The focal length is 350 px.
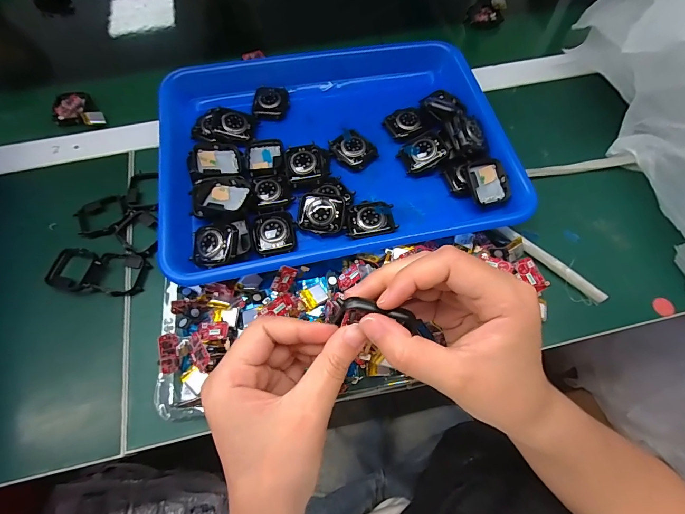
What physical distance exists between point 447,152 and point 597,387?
0.59 m

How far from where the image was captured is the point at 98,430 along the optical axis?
0.27m

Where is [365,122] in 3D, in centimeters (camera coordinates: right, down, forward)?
(2.5, -14.5, 37.3)

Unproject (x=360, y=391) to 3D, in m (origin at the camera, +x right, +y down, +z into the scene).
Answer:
(0.014, 0.109, 0.279)

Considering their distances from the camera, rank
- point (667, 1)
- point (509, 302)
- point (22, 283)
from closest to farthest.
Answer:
point (509, 302) < point (667, 1) < point (22, 283)

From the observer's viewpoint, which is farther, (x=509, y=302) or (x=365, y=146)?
(x=365, y=146)

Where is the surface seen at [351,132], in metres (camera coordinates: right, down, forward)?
(0.009, -0.128, 0.354)

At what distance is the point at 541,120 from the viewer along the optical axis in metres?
0.39

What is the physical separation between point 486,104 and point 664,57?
0.14 m

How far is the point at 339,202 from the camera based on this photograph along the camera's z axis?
31.1cm

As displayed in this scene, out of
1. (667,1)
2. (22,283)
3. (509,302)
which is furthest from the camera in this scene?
(22,283)

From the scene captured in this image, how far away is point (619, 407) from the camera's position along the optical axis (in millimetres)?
620

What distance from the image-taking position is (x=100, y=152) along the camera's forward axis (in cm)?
38.1

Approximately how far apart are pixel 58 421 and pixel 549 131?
0.54 meters

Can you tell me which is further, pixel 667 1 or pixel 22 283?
pixel 22 283

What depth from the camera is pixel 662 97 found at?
343 mm

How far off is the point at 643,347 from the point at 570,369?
11.8 centimetres

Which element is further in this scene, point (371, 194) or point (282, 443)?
point (371, 194)

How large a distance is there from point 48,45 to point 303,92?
131.4 centimetres

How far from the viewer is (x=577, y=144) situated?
1.228 ft

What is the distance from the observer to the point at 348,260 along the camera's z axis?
305 millimetres

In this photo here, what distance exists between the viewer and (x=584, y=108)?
0.38 m

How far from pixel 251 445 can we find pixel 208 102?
1.215 ft
